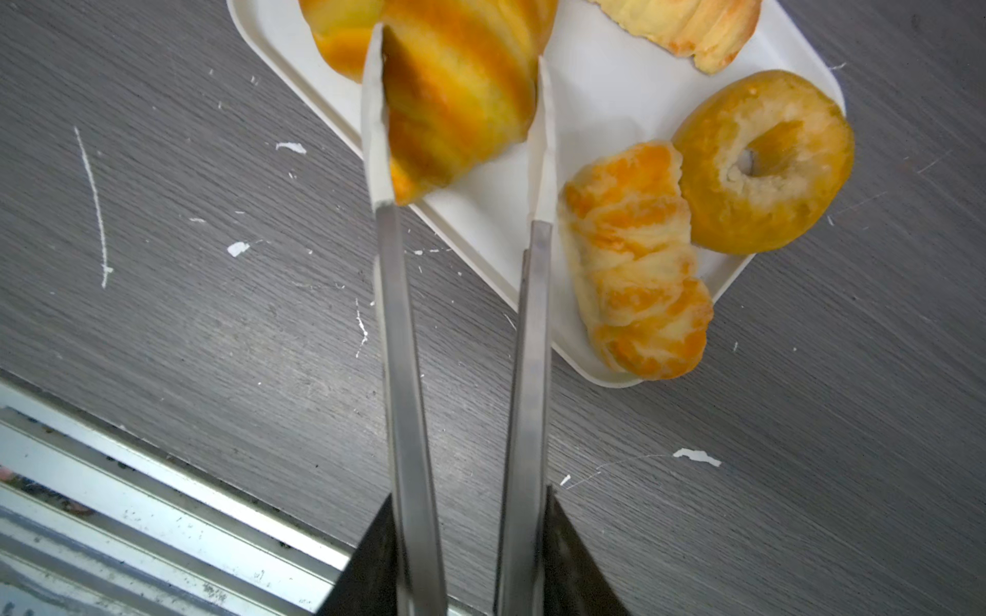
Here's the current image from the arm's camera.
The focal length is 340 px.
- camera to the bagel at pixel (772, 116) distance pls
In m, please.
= 0.179
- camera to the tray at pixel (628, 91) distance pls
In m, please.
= 0.201
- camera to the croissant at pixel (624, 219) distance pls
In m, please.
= 0.164
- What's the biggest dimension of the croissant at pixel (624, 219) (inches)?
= 4.2
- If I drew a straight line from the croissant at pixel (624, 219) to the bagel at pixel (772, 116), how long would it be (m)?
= 0.100
